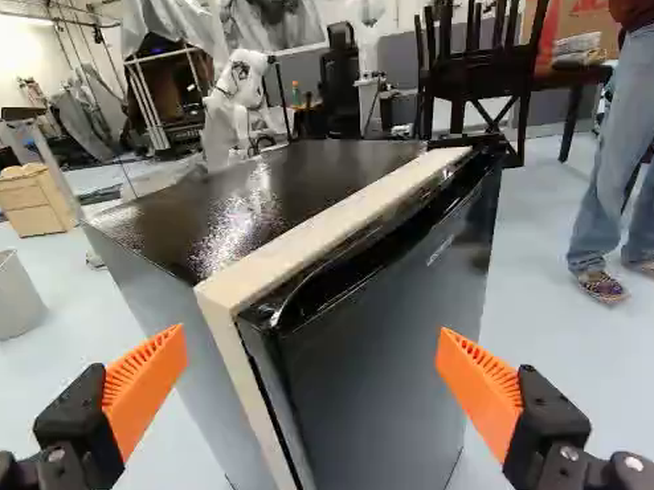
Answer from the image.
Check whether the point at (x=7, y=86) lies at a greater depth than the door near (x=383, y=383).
yes
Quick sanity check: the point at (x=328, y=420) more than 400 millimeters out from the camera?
no
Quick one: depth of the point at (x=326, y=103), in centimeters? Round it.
263 centimeters
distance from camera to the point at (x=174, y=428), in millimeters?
959 millimeters
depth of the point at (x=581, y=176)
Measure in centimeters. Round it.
239 centimeters
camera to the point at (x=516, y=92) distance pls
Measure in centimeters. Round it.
182 centimeters
